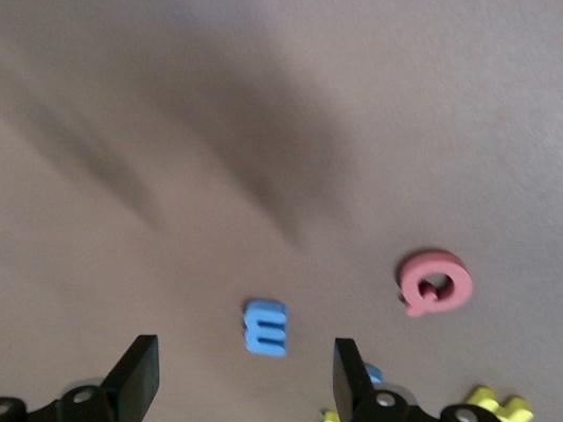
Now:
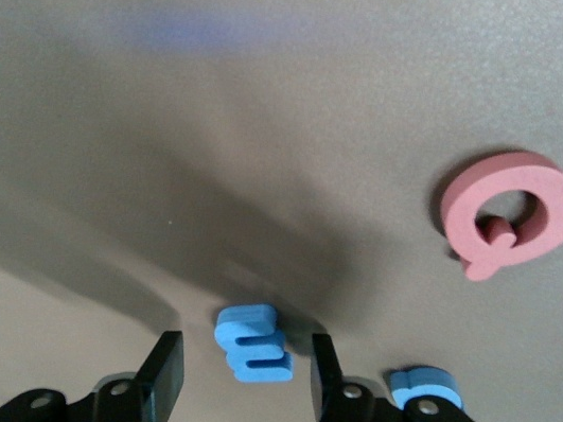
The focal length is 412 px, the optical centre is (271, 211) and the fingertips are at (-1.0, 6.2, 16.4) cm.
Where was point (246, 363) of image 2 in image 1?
[257, 339]
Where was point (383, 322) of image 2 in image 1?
[352, 331]
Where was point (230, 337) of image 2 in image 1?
[254, 318]
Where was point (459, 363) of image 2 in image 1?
[391, 366]
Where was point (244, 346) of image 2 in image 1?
[260, 327]
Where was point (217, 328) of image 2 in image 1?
[247, 310]
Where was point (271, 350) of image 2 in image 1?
[278, 334]
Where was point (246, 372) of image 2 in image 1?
[255, 345]
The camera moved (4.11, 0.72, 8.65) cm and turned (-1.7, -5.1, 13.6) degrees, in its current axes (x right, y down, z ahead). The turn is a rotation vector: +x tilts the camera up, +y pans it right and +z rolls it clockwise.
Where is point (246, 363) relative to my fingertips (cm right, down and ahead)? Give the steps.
Match in image 1: (257, 339)
Lens distortion: small
Corrected for the turn = (257, 339) rotated by (1.7, 5.1, -13.6) degrees = (322, 322)
Shift in x = 322 − 246 = 76 px
Pixels from centre = 322 − 271 = 51 px
Depth = (focal length × move right − pixels from centre × move ahead) / shift = (412 × 4.11 − 51 × 8.65) / 76 = (1693.32 − 441.15) / 76 = 1252.17 / 76 = 16.5 cm
Right of the camera = (x − centre x) × depth / focal length = (246 − 271) × 16.5 / 412 = -1.0 cm
Down from the camera = (y − centre y) × depth / focal length = (363 − 211) × 16.5 / 412 = 6.1 cm
Offset = (right, down, depth) − fingertips = (-1.0, 6.1, 16.5) − (-1.0, 6.2, 16.4) = (0.0, -0.1, 0.1) cm
Is that point where the fingertips would close? yes
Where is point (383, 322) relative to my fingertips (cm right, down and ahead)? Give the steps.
Match in image 1: (352, 331)
Lens distortion: small
Corrected for the turn = (352, 331) rotated by (1.7, 5.1, -13.6) degrees = (415, 294)
Shift in x = 415 − 383 = 32 px
Pixels from centre = 415 − 271 = 144 px
Depth = (focal length × move right − pixels from centre × move ahead) / shift = (412 × 4.11 − 144 × 8.65) / 32 = (1693.32 − 1245.6) / 32 = 447.72 / 32 = 14.0 cm
Right of the camera = (x − centre x) × depth / focal length = (383 − 271) × 14.0 / 412 = 3.8 cm
Down from the camera = (y − centre y) × depth / focal length = (322 − 211) × 14.0 / 412 = 3.8 cm
Offset = (right, down, depth) − fingertips = (3.8, 3.8, 14.0) − (-1.0, 6.2, 16.4) = (4.8, -2.4, -2.4) cm
Is that point where the fingertips would close? no
